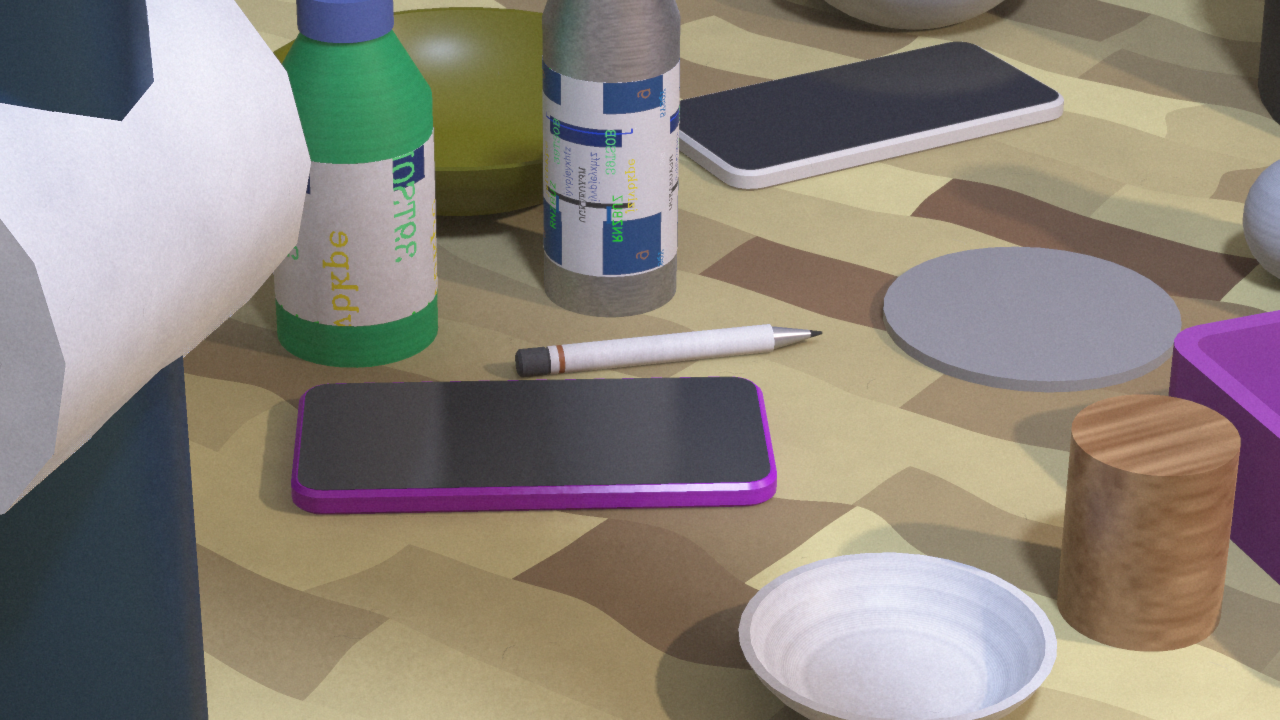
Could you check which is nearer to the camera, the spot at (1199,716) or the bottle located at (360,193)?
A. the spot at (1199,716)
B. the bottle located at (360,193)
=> A. the spot at (1199,716)
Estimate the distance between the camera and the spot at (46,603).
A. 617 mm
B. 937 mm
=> A. 617 mm
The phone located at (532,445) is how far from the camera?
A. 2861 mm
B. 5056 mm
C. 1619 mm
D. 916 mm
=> D. 916 mm
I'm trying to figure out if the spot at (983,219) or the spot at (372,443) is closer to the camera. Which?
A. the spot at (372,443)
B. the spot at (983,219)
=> A. the spot at (372,443)
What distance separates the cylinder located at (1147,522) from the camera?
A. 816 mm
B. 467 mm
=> A. 816 mm
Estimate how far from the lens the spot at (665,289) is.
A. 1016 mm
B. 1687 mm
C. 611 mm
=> A. 1016 mm
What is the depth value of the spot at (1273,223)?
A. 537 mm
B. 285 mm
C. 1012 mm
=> C. 1012 mm
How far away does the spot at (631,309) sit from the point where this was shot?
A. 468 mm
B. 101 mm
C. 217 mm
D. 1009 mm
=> D. 1009 mm
